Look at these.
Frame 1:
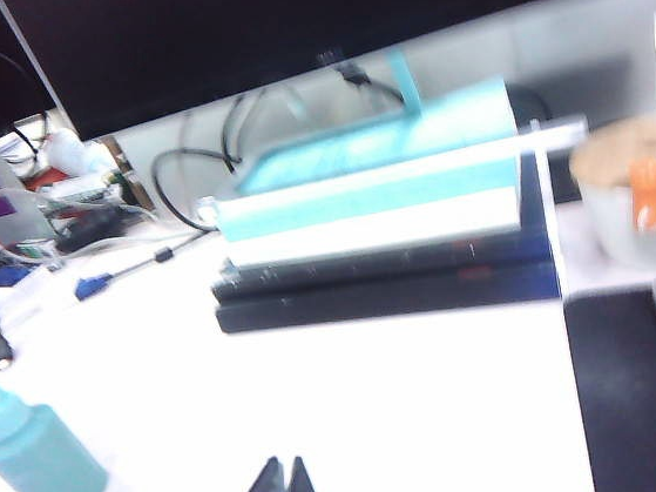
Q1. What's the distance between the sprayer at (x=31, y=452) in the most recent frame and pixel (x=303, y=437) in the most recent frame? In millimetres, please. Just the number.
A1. 163

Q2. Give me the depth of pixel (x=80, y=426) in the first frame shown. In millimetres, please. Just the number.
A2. 442

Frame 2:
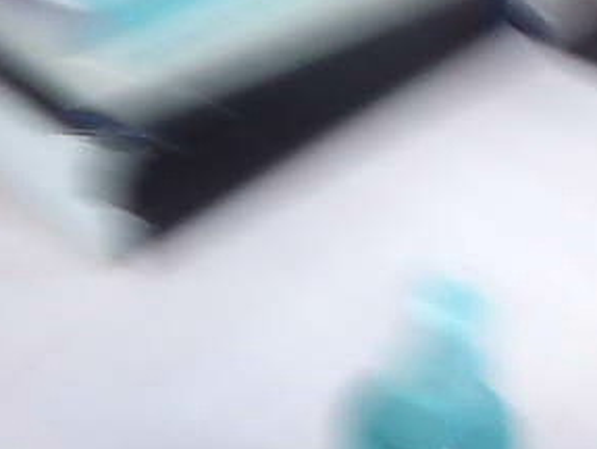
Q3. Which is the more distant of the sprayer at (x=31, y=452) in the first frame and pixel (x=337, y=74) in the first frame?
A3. pixel (x=337, y=74) in the first frame

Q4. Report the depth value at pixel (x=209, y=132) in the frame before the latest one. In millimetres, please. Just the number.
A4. 669

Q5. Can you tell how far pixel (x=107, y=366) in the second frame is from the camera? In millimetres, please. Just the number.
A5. 348

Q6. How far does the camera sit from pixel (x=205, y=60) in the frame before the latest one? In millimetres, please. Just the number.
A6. 460

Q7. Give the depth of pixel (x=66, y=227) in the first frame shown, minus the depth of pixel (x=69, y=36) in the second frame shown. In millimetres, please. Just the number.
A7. 442

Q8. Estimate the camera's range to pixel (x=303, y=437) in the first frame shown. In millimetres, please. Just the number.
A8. 350

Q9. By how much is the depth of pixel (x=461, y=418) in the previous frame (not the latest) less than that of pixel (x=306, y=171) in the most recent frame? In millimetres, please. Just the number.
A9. 124

